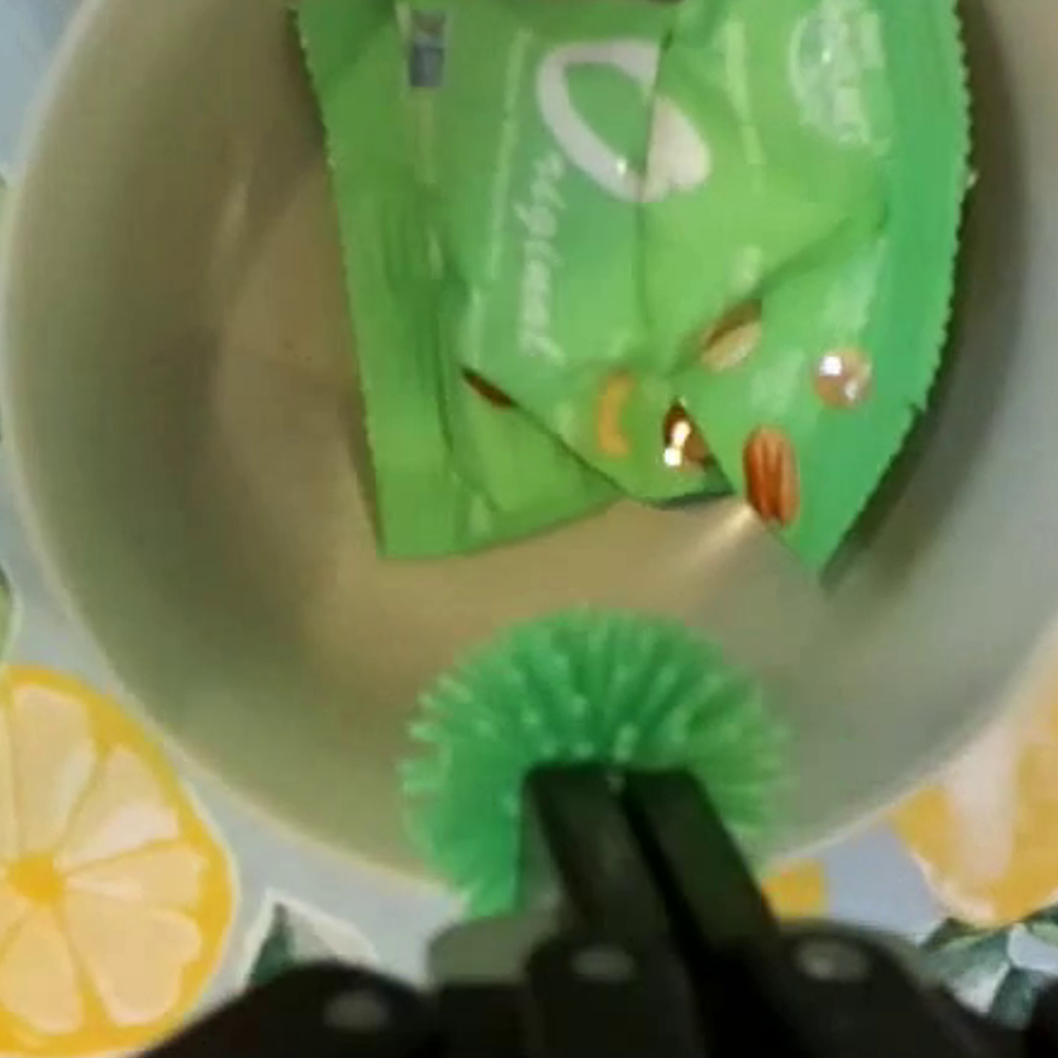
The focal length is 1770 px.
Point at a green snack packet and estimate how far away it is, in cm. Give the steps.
Position in the image: (661, 227)
Edges: (346, 291), (958, 237)
Span in the image = sqrt((958 - 346)^2 + (291 - 237)^2) = 614 px
Physical span: about 8.3 cm
Depth = focal length * physical span / span in the image = 1770 * 8.3 / 614 = 23.9 cm
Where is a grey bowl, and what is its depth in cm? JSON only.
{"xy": [143, 350], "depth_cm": 25.3}
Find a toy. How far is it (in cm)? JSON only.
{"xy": [526, 721], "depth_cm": 17.2}
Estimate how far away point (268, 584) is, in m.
0.268
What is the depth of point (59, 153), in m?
0.216
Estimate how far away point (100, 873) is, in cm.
30.9
